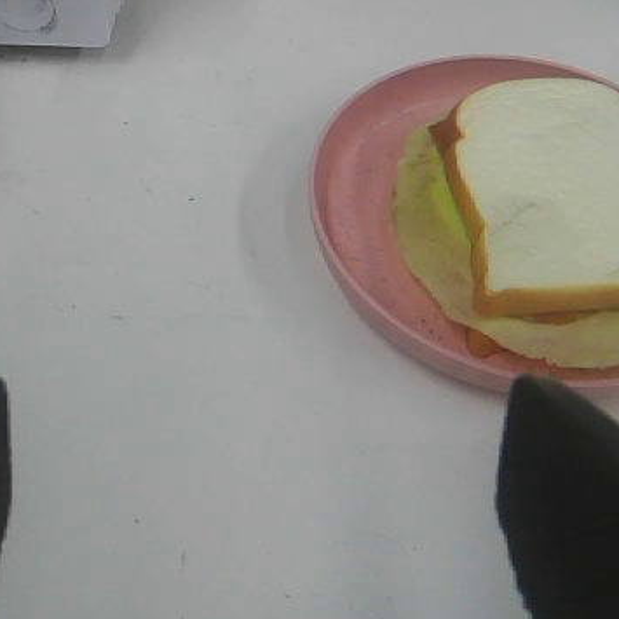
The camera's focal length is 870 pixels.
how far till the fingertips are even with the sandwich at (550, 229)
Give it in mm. ~256 mm
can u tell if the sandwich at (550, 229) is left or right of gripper right
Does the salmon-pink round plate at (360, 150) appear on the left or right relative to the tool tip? right
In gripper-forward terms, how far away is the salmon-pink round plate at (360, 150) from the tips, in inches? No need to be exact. ~14 in
